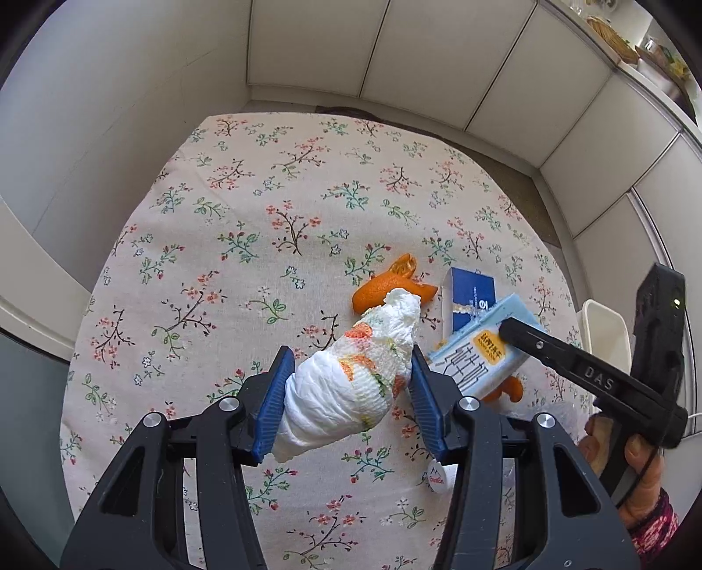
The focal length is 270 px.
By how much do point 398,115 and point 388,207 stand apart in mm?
768

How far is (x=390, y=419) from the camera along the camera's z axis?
0.657 ft

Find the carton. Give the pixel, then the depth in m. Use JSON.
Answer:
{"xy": [478, 351], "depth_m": 0.190}

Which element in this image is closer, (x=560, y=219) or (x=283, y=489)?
(x=283, y=489)

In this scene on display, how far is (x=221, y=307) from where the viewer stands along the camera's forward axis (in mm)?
209

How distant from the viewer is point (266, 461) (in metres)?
0.166

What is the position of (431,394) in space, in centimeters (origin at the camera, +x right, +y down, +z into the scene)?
(2.7, 3.6, 8.4)

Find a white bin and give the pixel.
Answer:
(606, 333)

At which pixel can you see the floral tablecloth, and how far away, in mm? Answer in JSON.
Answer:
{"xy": [263, 219], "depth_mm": 244}

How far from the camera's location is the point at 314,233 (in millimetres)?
250

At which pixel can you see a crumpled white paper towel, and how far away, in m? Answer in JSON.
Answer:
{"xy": [356, 382], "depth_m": 0.092}

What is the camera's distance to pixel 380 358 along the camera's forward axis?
0.098m

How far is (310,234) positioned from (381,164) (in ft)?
0.482

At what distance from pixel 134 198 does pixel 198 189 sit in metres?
0.266

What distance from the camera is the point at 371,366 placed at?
0.096 meters

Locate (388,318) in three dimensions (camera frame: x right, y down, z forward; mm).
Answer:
(15, 13, 107)

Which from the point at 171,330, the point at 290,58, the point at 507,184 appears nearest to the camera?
the point at 171,330

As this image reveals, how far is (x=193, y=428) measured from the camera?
6.7 cm

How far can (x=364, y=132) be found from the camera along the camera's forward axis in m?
0.337

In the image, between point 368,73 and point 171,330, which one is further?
point 368,73

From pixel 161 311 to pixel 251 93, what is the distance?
36.86 inches
